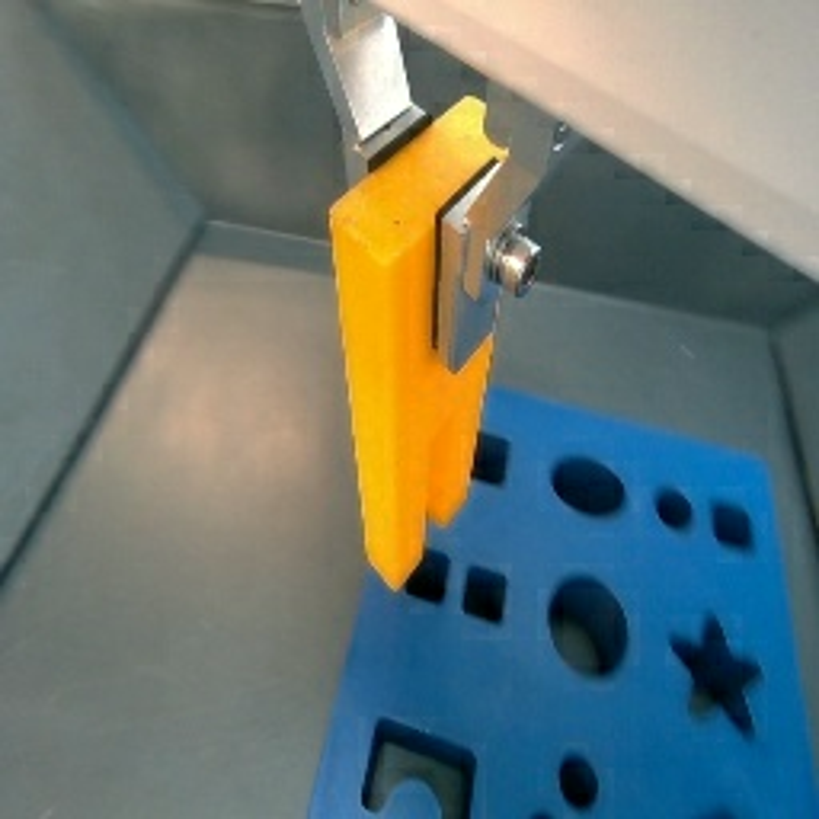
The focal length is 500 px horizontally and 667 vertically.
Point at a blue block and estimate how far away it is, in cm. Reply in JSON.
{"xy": [548, 654], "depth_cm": 26.1}
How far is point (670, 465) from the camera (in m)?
0.312
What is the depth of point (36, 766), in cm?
28.3
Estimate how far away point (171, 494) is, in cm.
36.2
